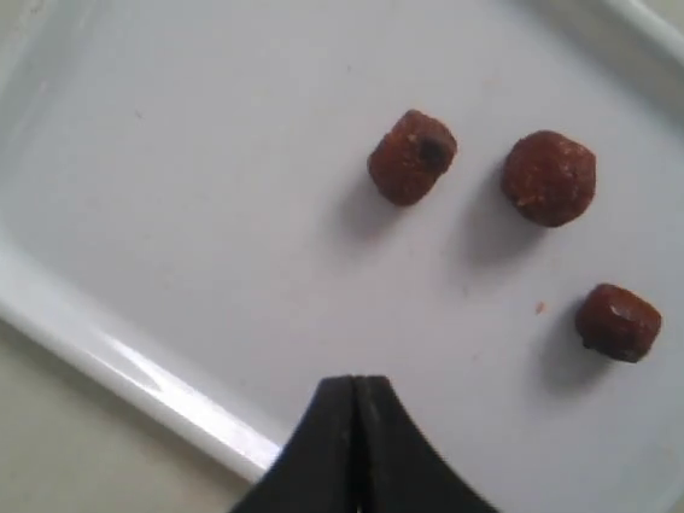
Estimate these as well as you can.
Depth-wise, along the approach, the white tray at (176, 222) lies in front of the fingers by 0.087 m.
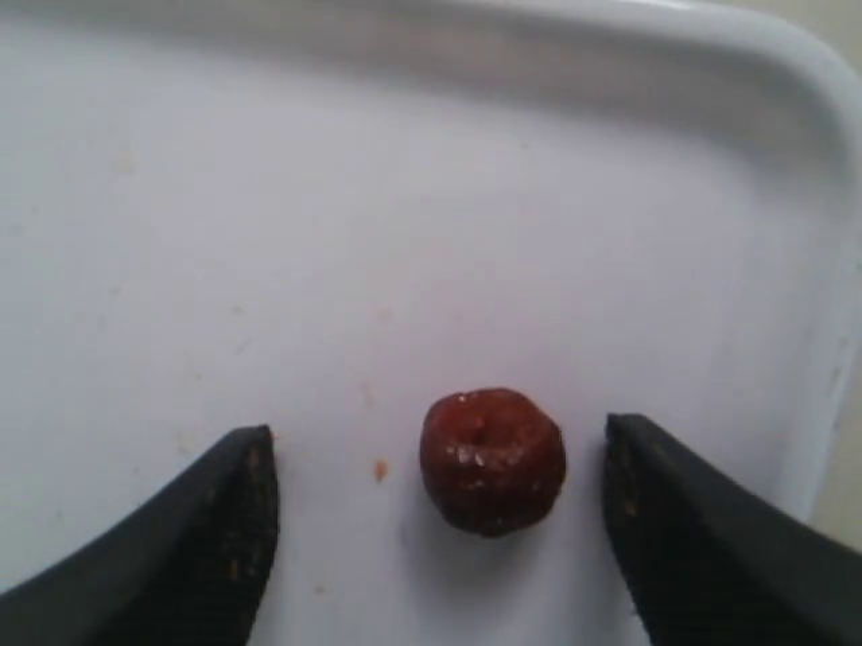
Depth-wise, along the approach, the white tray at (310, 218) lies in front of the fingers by 0.018 m.
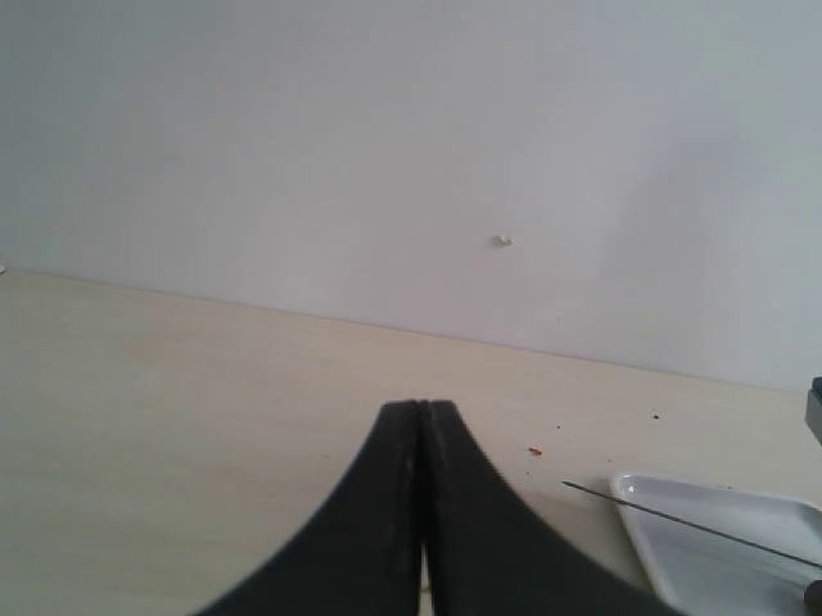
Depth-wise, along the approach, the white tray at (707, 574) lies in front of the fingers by 0.237 m.
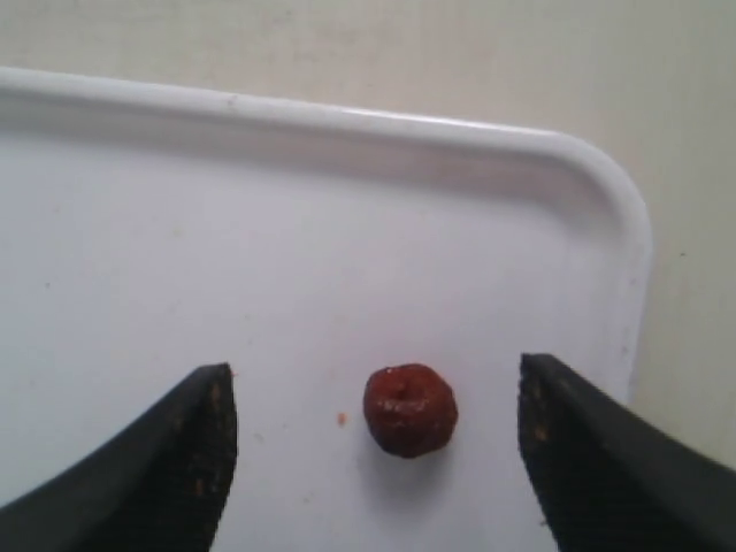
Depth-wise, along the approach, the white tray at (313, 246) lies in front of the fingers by 0.054 m.
